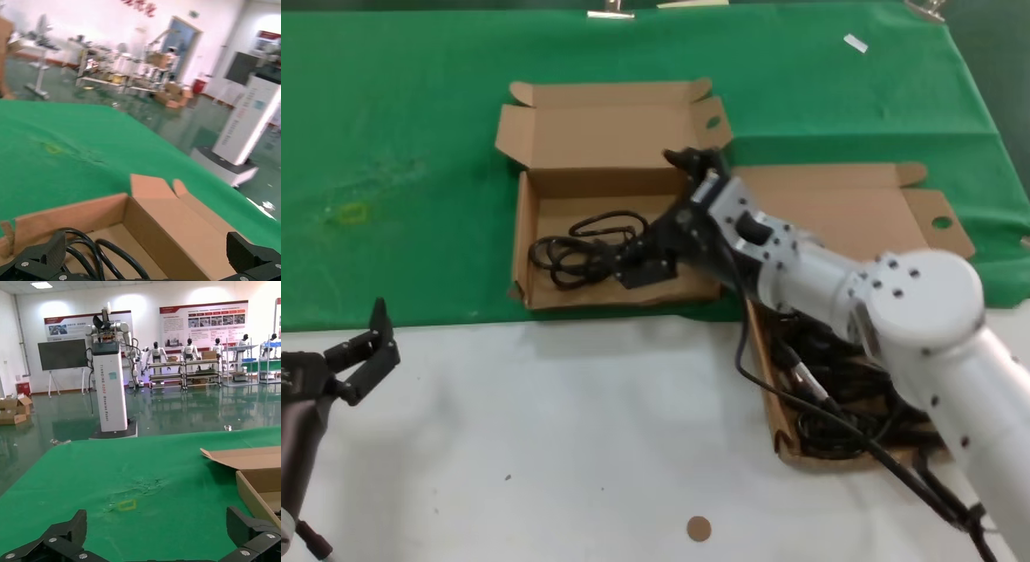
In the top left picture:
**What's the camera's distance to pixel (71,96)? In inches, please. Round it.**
139

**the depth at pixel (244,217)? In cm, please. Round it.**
54

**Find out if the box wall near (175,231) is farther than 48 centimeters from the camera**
nope

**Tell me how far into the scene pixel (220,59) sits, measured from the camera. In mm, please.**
6409

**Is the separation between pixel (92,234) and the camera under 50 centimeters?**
yep

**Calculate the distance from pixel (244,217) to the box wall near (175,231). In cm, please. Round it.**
27

